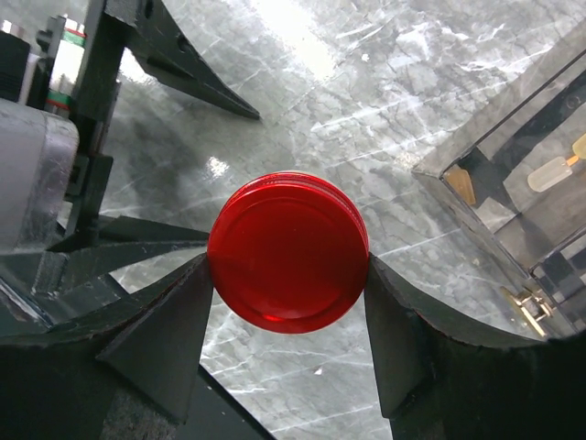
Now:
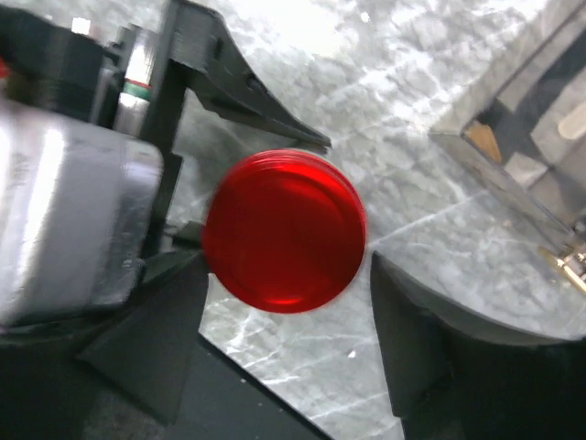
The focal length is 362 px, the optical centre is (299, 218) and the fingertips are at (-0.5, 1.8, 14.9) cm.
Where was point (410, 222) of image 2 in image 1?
[387, 250]
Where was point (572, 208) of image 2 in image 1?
[534, 254]
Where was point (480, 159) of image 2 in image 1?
[454, 201]
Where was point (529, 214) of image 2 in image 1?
[495, 256]
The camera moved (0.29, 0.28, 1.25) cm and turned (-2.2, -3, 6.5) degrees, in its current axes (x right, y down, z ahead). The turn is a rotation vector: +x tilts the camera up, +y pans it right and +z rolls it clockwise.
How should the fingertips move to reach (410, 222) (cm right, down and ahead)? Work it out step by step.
In image 1: (387, 250)
Lens distortion: small
Without the rotation = (387, 250) rotated by (2.2, 3, -6.5) degrees = (409, 225)
Parallax in y = 225 - 222 = 3 px, too small to triangulate
Depth by eye ~ 25.9 cm
Right of the camera = (x - centre x) * depth / focal length = (410 - 299) * 25.9 / 362 = 7.9 cm
Down from the camera = (y - centre y) * depth / focal length = (222 - 218) * 25.9 / 362 = 0.3 cm
From the fingertips = (right, down, depth) - fingertips = (7.9, 0.3, 25.9) - (-0.5, 1.8, 14.9) = (8.4, -1.5, 11.0) cm
Between the fingers? no
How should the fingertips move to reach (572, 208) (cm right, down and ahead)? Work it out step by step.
In image 1: (534, 254)
Lens distortion: small, but the shift is too small to rely on once the turn is undone
Depth by eye ~ 20.4 cm
Right of the camera ~ 15.6 cm
Down from the camera ~ -0.6 cm
From the fingertips = (right, down, depth) - fingertips = (15.6, -0.6, 20.4) - (-0.5, 1.8, 14.9) = (16.1, -2.4, 5.5) cm
Between the fingers? no
